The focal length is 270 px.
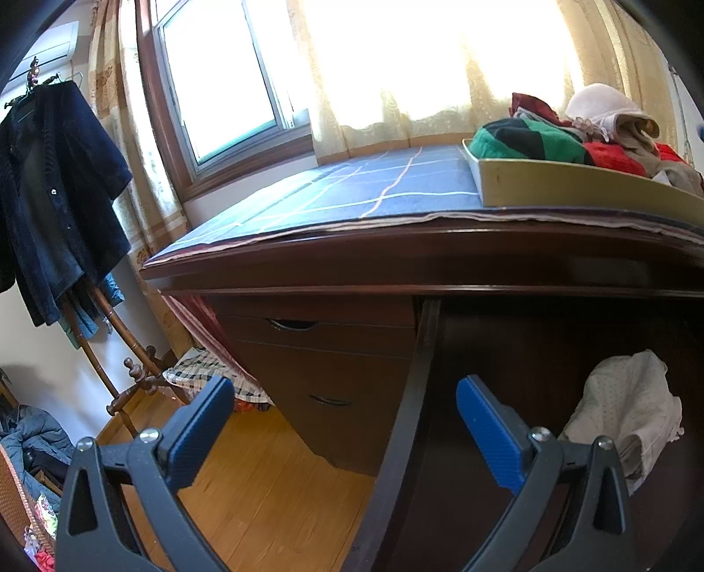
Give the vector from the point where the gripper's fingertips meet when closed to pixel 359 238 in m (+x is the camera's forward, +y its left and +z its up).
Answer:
(0.036, -0.010, 0.074)

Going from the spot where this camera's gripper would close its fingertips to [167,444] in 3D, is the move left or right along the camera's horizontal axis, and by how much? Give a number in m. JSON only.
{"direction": "left", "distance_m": 0.052}

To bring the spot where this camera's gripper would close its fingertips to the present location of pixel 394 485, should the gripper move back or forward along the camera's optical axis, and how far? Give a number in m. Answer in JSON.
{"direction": "back", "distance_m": 0.030}

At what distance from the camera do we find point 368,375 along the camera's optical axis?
1.079 feet

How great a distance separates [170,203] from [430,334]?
127.0cm

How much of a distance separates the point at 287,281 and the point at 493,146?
7.64 inches

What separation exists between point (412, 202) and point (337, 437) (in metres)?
0.485

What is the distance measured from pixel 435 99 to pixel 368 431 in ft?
2.475

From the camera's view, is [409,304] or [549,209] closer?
[549,209]

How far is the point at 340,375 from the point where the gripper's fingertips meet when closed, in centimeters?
23.0

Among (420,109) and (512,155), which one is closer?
(512,155)

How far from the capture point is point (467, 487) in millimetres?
140

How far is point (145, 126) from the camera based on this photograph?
776 millimetres

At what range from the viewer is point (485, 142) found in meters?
0.154

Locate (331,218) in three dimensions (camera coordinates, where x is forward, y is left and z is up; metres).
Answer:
(0.187, 0.010, 0.059)

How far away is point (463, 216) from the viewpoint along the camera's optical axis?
0.141 metres

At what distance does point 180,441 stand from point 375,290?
16.1 centimetres

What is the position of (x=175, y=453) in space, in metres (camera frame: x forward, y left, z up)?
(0.057, 0.048, -0.044)

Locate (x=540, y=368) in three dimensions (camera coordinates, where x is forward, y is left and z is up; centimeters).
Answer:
(20.0, -18.7, -6.4)

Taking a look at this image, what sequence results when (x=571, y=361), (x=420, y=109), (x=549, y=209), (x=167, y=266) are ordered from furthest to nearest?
(x=420, y=109), (x=167, y=266), (x=571, y=361), (x=549, y=209)

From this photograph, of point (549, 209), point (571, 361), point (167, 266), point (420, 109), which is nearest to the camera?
point (549, 209)

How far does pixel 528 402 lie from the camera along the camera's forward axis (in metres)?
0.179

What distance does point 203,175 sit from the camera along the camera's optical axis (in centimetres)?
99.0

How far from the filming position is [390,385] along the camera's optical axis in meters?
0.327

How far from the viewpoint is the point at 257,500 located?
641mm

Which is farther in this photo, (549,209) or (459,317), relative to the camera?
(459,317)

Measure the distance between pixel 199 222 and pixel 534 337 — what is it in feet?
4.321
